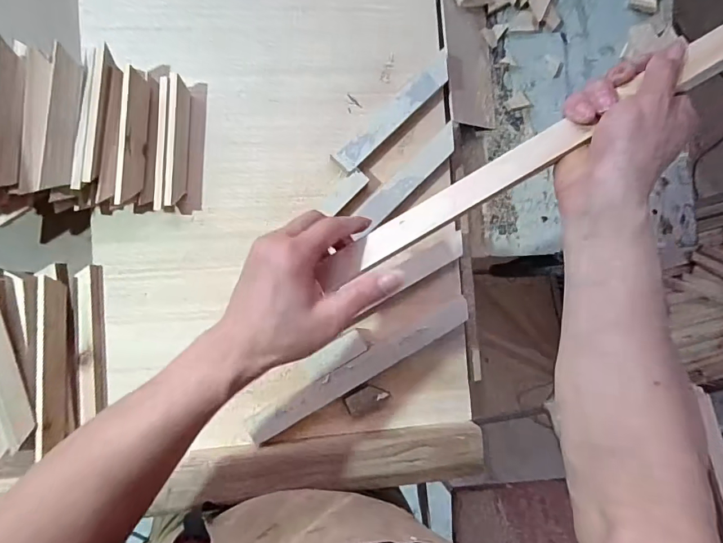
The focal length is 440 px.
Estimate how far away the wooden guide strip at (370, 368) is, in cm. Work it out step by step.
Edge pixels: (247, 428), (464, 298)
True span ≈ 29.5 cm
Span in the image = √((464 − 247)² + (428 − 298)²) = 253 px
Depth = focal length × true span / span in the image = 440 × 29.5 / 253 = 51.3 cm
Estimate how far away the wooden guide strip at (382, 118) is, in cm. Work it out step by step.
Edge pixels: (339, 167), (447, 62)
True span ≈ 18.3 cm
Span in the image = √((447 − 339)² + (167 − 62)²) = 151 px
Depth = focal length × true span / span in the image = 440 × 18.3 / 151 = 53.3 cm
